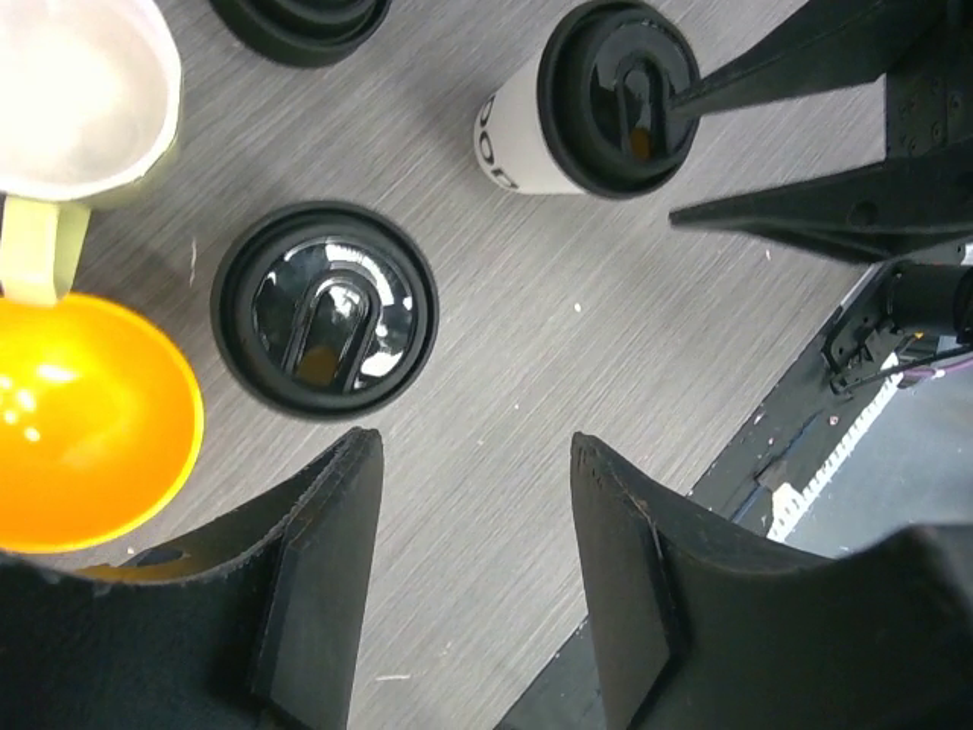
(1) how far is the black lid at 326,300 off the gripper centerline, left or right? I need it in centimetres. Number only. Use signs: + is left.
Solution: 5.7
(2) how far is the orange bowl at 99,391 off the gripper centerline, left or right? I need it in centimetres. Number only. Use signs: + is left.
Solution: 18.3
(3) how far is the pale yellow mug at 88,67 off the gripper centerline, left or right? I need it in centimetres. Number only. Positive means left.
Solution: 12.6
(4) Estimate how much forward motion is left before the fingertips draw level with the orange bowl at 99,391. I need it in centimetres. Number only.
Solution: 9.4
(5) After going 9.1 cm forward, am I still short of the pale yellow mug at 88,67? (yes/no)
Solution: Yes
(6) Along the gripper's pointing direction, how far is the fingertip plane from the black lid at 326,300? I need it in centimetres. Number only.
Solution: 8.2
